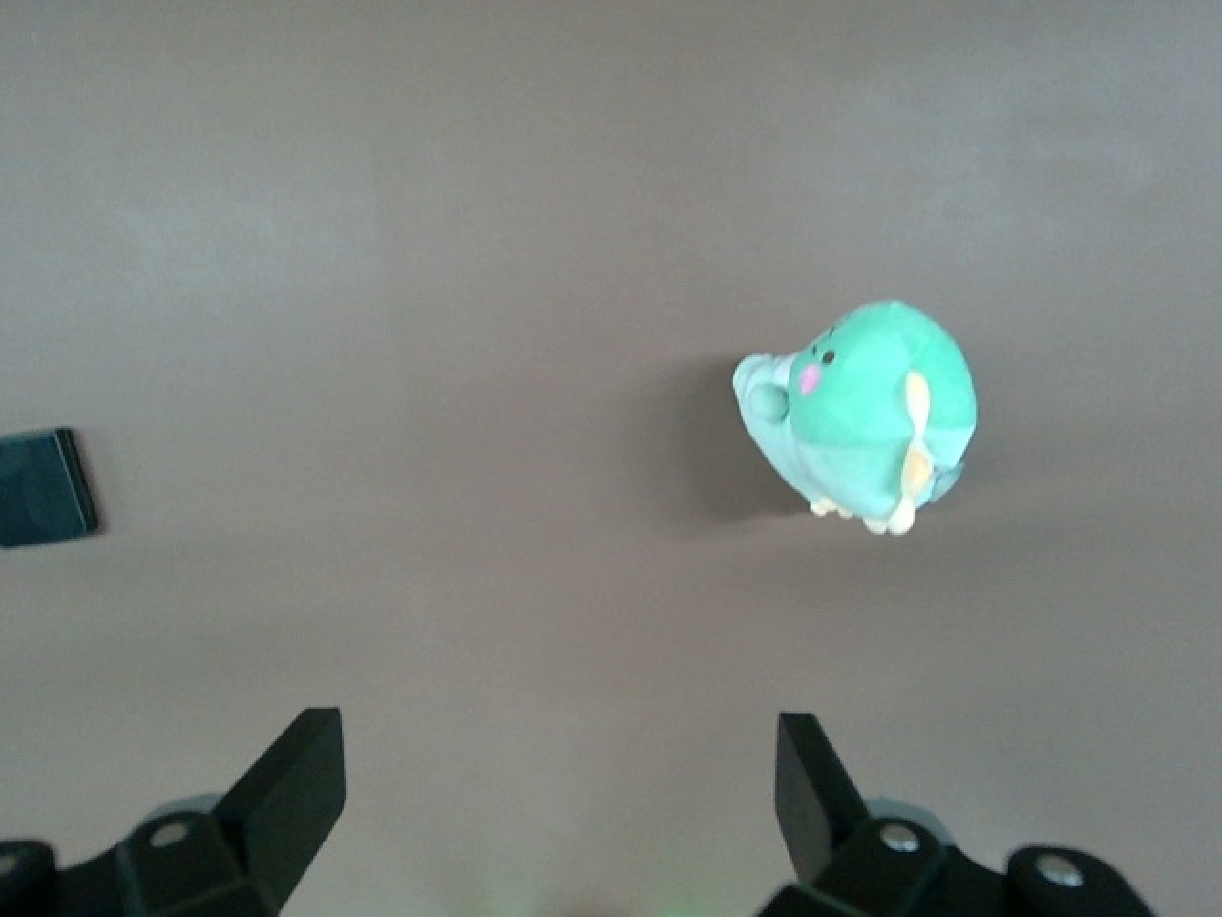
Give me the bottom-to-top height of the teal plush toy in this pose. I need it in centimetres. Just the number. 18.6
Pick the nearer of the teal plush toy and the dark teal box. teal plush toy
